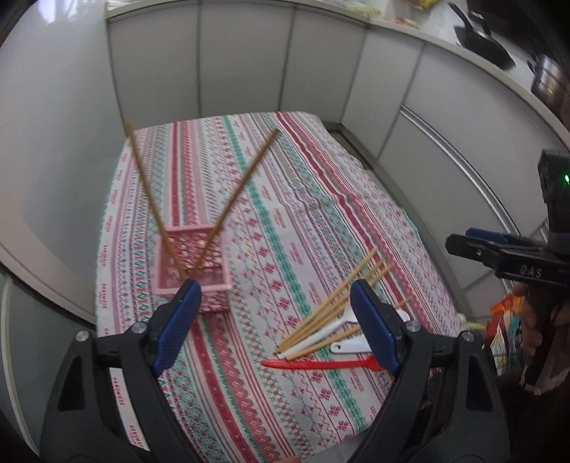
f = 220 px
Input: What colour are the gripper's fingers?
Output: Blue
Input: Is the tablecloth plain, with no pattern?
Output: No, the tablecloth has a striped, patterned design.
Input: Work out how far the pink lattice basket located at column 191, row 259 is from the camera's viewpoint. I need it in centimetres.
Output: 24.8
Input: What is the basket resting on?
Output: The tablecloth
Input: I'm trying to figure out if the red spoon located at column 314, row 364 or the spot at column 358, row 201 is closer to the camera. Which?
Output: red spoon located at column 314, row 364
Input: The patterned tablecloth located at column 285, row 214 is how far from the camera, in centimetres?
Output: 37.8
